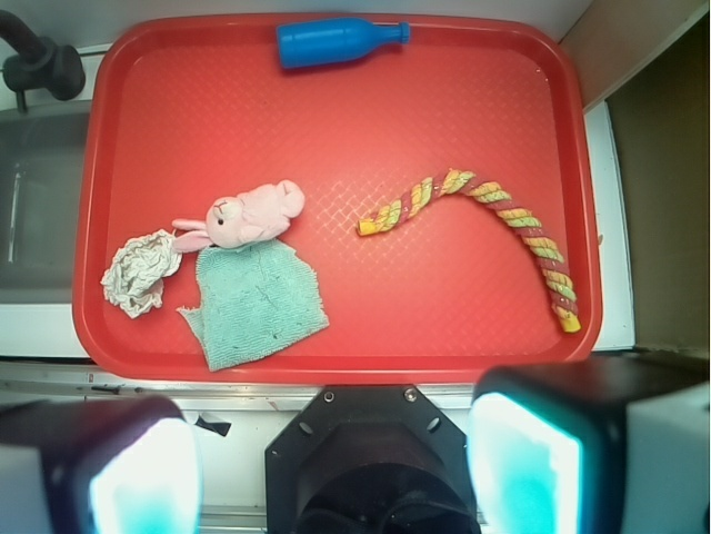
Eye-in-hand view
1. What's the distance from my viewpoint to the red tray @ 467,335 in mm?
283 millimeters
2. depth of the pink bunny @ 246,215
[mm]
259 millimeters
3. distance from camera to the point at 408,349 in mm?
281 millimeters
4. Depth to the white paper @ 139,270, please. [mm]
255 millimeters
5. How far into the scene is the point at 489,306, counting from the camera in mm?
286 millimeters
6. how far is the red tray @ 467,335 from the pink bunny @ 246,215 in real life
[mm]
189 millimeters
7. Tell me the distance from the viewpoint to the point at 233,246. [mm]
265 millimeters
